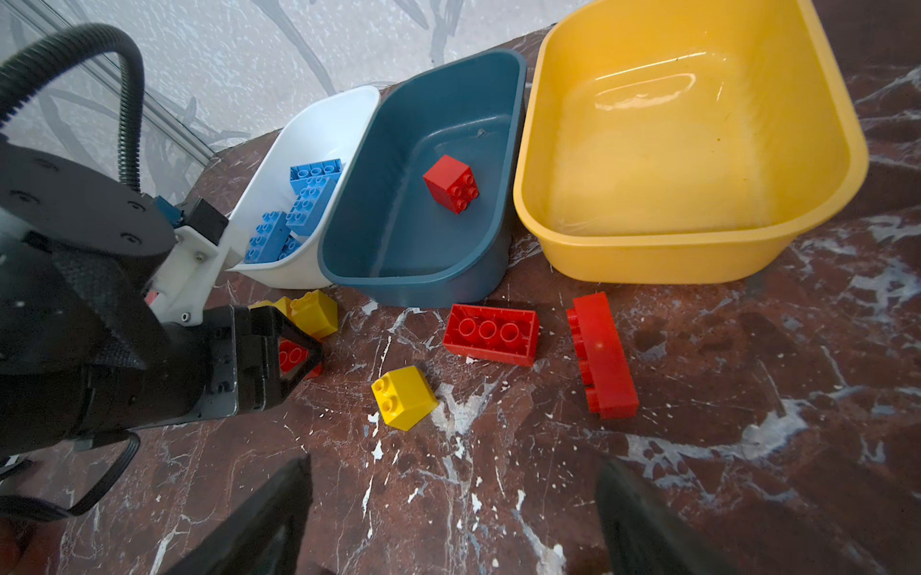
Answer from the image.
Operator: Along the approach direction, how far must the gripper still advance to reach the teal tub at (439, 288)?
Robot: about 5.7 inches
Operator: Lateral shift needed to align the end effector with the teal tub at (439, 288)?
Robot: left by 0.3 inches
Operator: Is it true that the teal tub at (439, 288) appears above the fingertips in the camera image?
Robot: yes
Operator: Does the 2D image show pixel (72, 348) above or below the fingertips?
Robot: above
